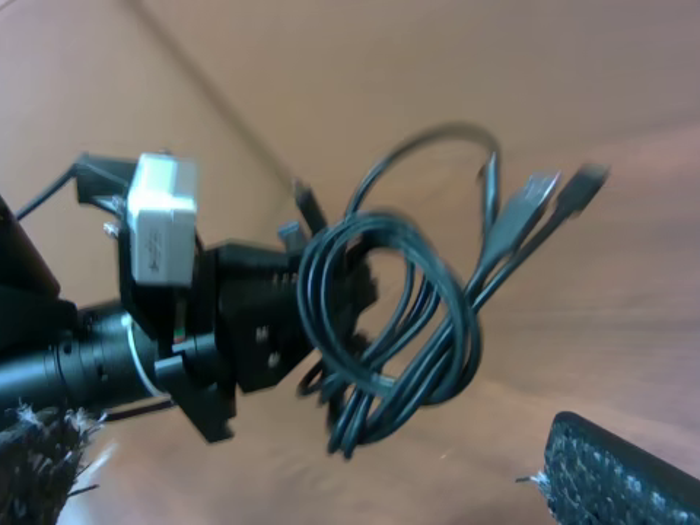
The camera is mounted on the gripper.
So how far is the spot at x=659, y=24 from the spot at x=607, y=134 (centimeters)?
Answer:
approx. 14.8 cm
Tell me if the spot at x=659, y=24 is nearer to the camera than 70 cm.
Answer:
yep
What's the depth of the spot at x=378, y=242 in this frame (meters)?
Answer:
approx. 0.224 m
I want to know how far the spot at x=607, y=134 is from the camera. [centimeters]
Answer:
approx. 63.5 cm
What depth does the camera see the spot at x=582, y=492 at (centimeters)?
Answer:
approx. 8.6 cm
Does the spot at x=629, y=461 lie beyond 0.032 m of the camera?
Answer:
yep
